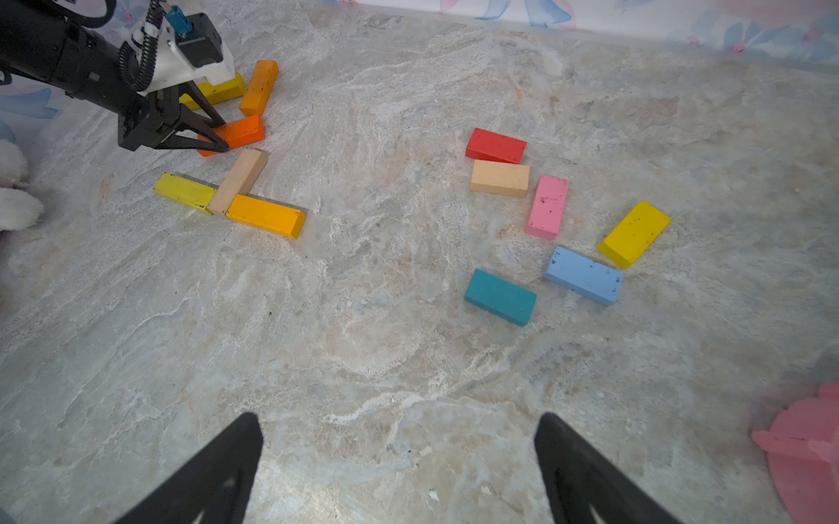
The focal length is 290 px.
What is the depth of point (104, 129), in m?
0.448
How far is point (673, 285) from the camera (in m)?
0.274
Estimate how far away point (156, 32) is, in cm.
26.5
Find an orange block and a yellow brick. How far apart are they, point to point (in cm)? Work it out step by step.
Orange block: at (266, 70), depth ~ 42.5 cm
Yellow brick: at (645, 222), depth ~ 28.2 cm
Difference in the image plane ~ 48.4 cm
Depth difference = 42.5 - 28.2 = 14.3 cm
Straight-line distance = sqrt(difference in the image plane**2 + depth difference**2) = sqrt(48.4**2 + 14.3**2) = 50.5 cm
